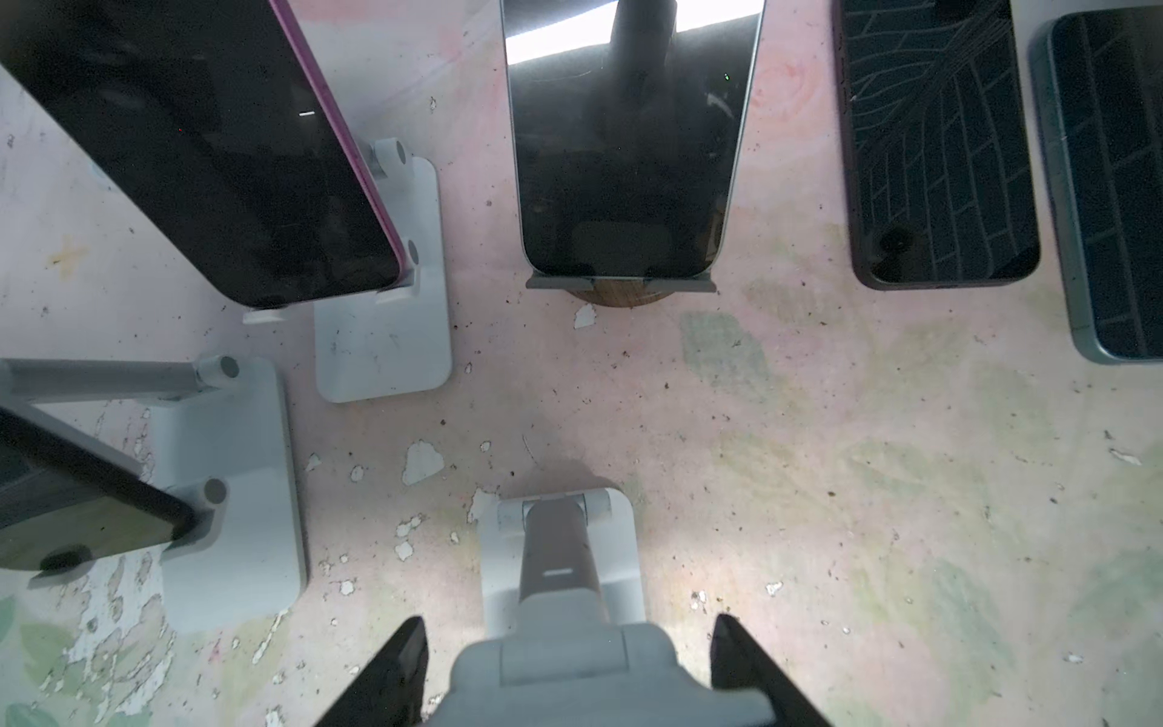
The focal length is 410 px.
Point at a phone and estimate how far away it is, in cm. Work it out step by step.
Pixel: (626, 145)
Opposite edges: (510, 151), (739, 151)
Apparent size = 739 - 510 = 229 px
True size ≈ 6.9 cm
Depth = focal length · true size / apparent size = 410 · 6.9 / 229 = 12.4 cm
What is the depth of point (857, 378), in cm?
17.6
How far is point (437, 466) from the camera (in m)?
0.187
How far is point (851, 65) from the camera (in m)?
0.184
